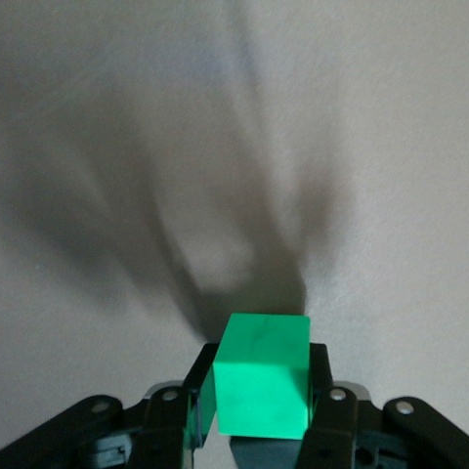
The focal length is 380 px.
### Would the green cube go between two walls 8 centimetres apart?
Yes

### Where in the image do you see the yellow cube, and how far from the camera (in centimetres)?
Not found

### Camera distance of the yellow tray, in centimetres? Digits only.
No yellow tray visible

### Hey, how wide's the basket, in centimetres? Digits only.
Basket not found

